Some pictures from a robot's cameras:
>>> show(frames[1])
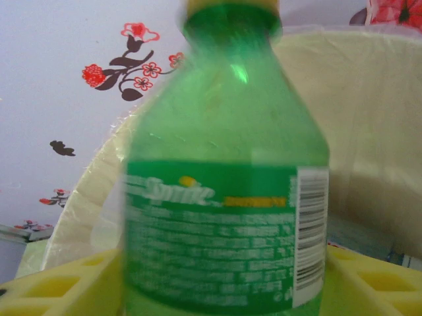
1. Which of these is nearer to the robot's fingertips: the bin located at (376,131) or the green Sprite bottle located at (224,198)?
The nearer one: the green Sprite bottle.
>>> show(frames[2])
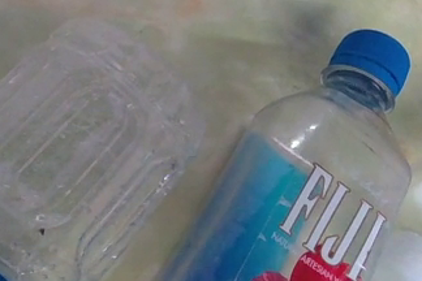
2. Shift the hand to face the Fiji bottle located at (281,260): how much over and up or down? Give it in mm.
It needs 18 millimetres to the right and 47 millimetres down.
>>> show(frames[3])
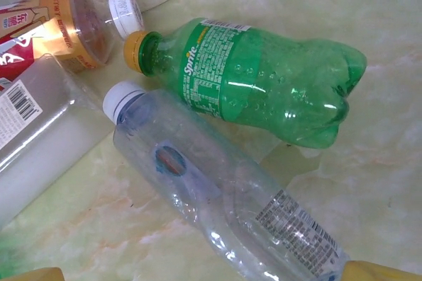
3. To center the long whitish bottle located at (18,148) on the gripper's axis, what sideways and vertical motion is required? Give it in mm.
Just 118 millimetres to the left and 11 millimetres up.
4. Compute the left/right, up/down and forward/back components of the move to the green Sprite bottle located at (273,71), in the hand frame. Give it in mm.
40 millimetres to the right, 58 millimetres up and 91 millimetres forward.
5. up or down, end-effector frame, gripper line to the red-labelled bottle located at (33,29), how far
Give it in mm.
Shift 82 millimetres up to line up.
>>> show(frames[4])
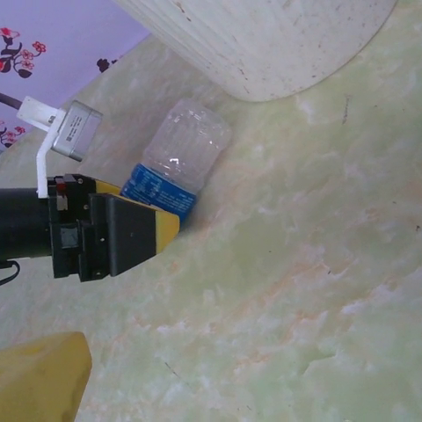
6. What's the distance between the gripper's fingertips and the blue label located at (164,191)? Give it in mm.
I estimate 236 millimetres.
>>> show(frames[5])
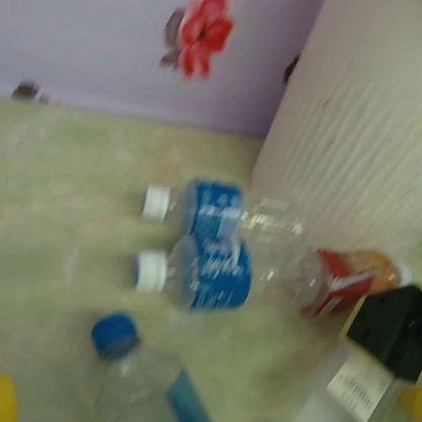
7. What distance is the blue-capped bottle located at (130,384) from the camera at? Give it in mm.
The depth is 244 millimetres.
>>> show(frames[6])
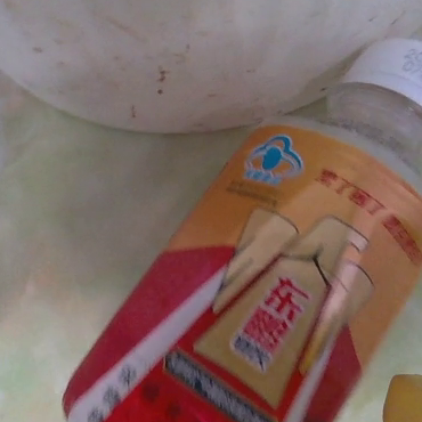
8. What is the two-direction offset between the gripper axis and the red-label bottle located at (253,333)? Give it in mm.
Roughly 20 millimetres to the right and 12 millimetres up.
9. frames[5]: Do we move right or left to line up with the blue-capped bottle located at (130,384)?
I'm going with left.
